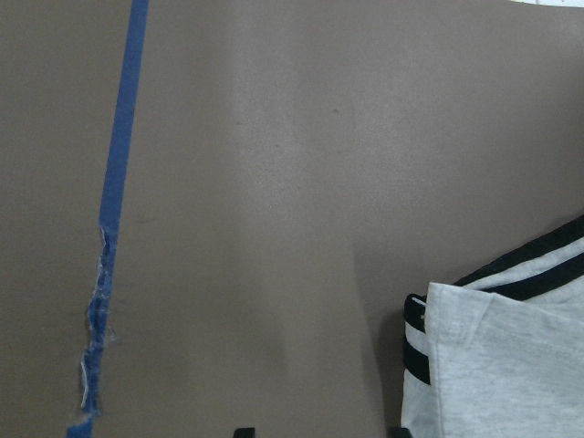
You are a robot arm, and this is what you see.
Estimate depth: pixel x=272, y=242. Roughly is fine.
23 centimetres.
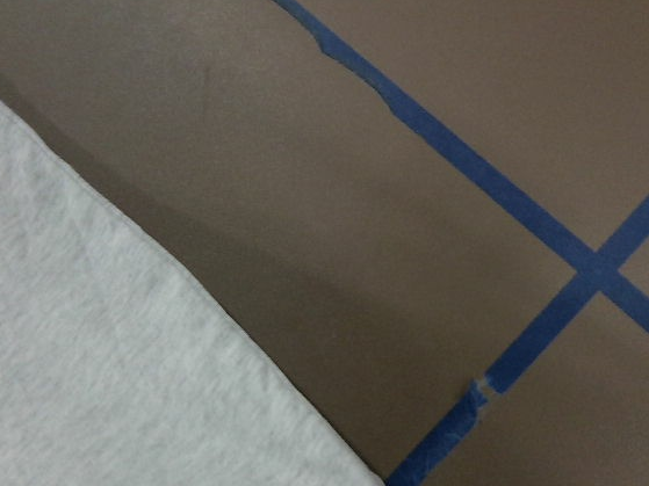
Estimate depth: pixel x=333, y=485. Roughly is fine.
18 centimetres.
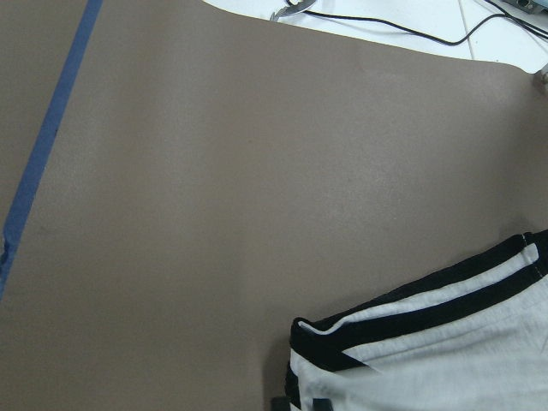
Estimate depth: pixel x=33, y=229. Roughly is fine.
21 centimetres.
